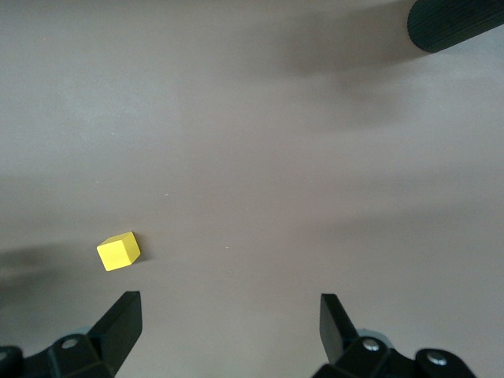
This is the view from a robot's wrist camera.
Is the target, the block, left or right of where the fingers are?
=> left
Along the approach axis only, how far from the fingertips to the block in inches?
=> 14.4
